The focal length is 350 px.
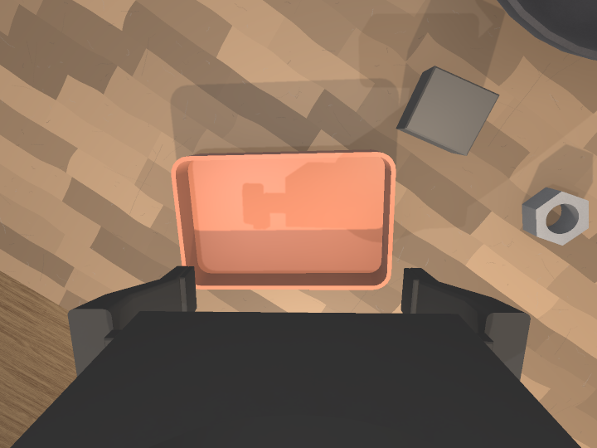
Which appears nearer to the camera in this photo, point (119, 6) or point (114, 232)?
point (119, 6)

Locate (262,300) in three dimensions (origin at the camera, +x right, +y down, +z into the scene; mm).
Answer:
(-28, 60, 276)

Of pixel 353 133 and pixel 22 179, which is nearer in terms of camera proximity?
pixel 353 133

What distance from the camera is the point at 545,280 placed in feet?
0.848

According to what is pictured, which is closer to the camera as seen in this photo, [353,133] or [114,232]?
[353,133]

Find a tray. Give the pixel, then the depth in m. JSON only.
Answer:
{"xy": [286, 219], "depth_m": 0.255}

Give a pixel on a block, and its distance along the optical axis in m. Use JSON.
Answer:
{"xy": [447, 110], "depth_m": 0.207}

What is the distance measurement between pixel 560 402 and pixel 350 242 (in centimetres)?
21.8

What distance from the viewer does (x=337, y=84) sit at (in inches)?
9.13

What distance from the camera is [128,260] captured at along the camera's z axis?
0.274 m

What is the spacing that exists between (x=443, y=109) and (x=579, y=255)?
15.3 centimetres

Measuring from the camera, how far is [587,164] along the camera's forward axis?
23.6 centimetres

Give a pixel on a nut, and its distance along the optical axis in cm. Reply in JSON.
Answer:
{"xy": [566, 221], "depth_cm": 23.8}

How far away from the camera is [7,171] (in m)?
0.261

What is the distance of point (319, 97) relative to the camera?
23.5cm

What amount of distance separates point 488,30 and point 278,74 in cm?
13.4

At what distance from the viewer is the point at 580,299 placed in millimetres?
261

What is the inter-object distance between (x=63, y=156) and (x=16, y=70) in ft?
0.203

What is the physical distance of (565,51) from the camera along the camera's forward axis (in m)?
0.176

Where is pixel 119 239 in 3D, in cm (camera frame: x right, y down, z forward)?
(-13.6, 1.2, 27.0)
